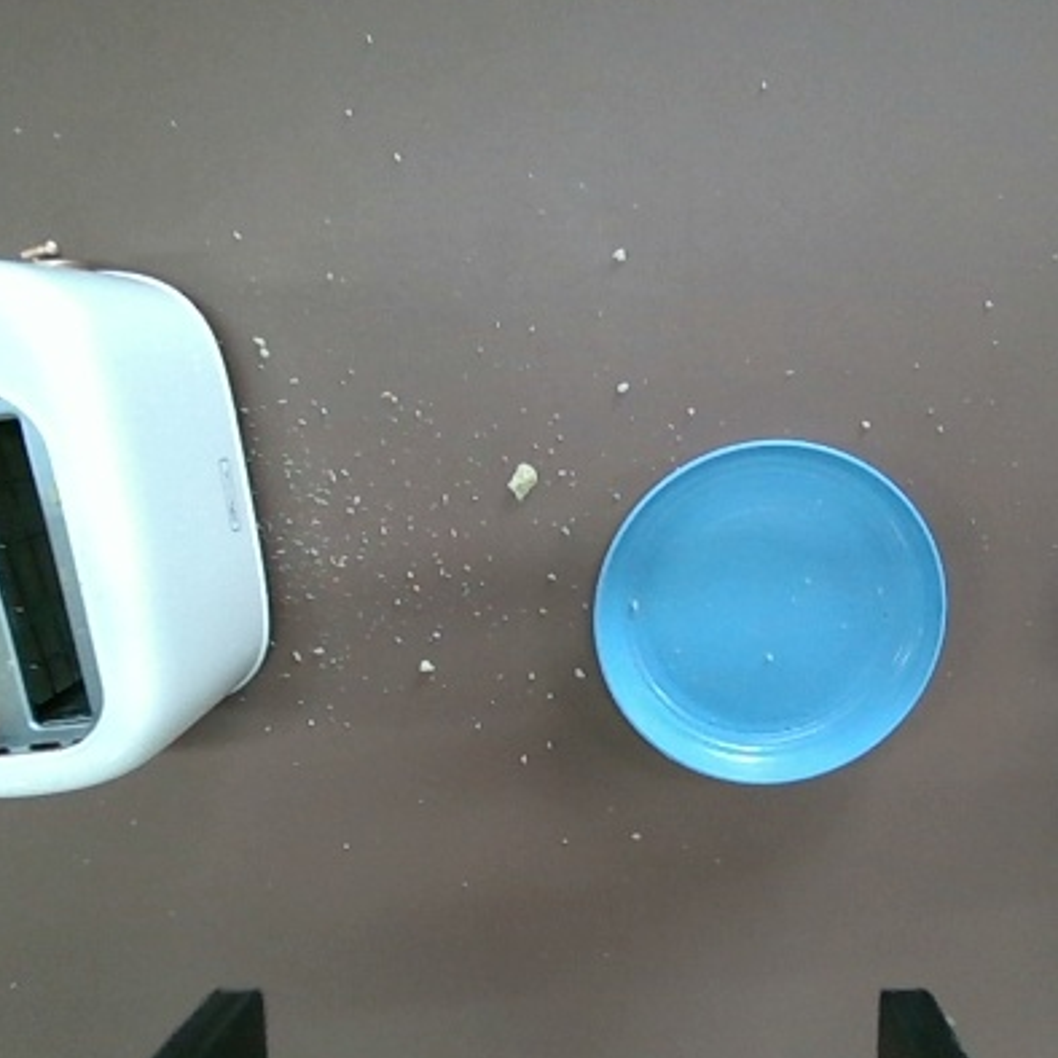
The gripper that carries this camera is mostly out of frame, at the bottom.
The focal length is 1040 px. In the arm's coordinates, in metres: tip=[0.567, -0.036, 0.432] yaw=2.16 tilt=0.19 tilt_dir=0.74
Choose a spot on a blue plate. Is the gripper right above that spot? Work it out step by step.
Blue plate: pixel (769, 610)
Spot straight below the gripper: (601, 518)
Gap right in the image ≈ 0.095 m
Gap up in the image ≈ -0.054 m
Image right, in the arm's axes = (cos(yaw), sin(yaw)) = (cos(2.16), sin(2.16)) = (-0.556, 0.831)
Image up, in the arm's axes = (-sin(yaw), cos(yaw)) = (-0.831, -0.556)
Move = gap right × image right + gap up × image up = 0.095 × (-0.556, 0.831) + (-0.054) × (-0.831, -0.556) = (-0.008, 0.109) m
Target = tip + move = (0.567, -0.036) + (-0.008, 0.109) = (0.559, 0.073) m
Distance to move = √((-0.008)² + 0.109²) = 0.109 m
Lined up (within 0.02 m)? 0.109 ≥ 0.02, so no
